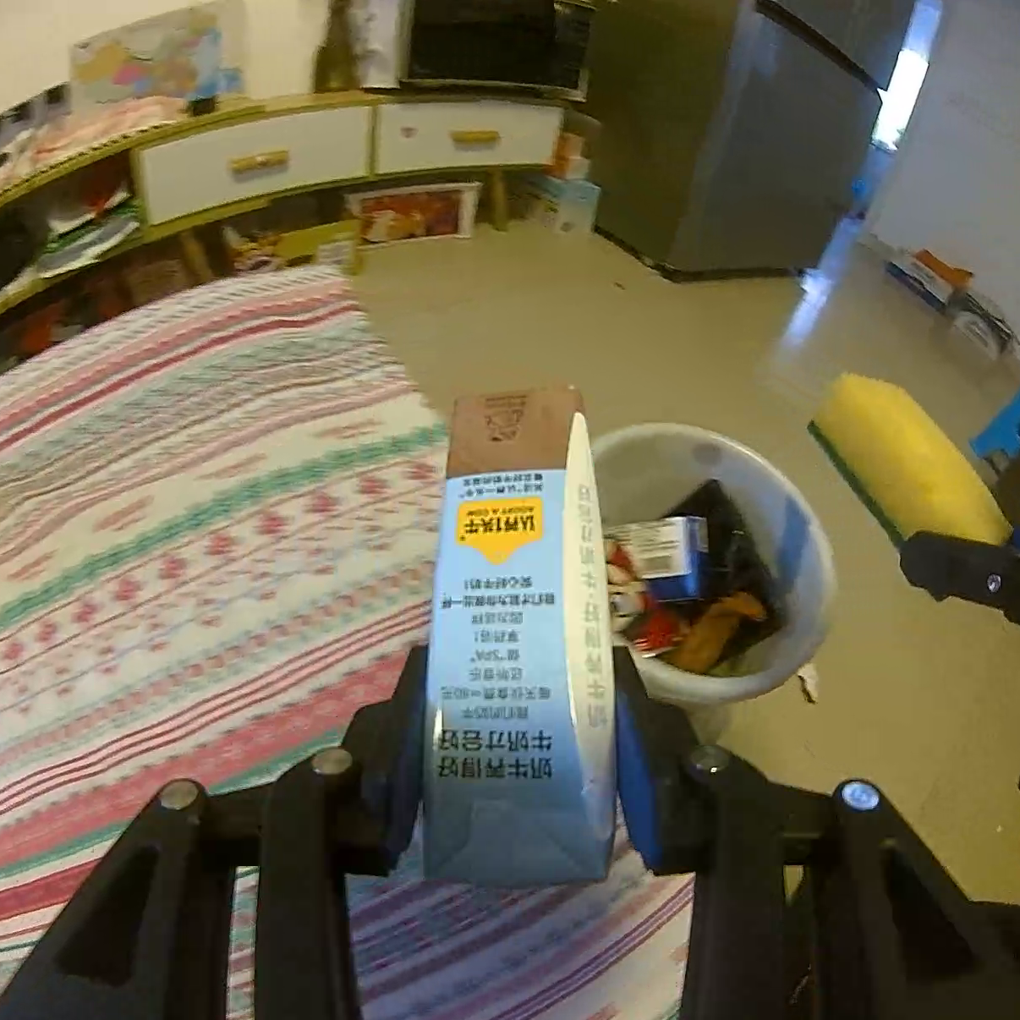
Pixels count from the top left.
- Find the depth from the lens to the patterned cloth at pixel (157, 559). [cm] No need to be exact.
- Depth: 21 cm.
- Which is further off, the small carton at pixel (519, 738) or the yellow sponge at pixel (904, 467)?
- The more distant is the yellow sponge.
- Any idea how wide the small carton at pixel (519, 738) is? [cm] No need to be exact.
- Around 4 cm across.
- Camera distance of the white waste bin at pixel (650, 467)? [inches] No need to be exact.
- That's 14 in.
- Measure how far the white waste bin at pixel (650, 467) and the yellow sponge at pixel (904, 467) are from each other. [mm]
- I get 215 mm.
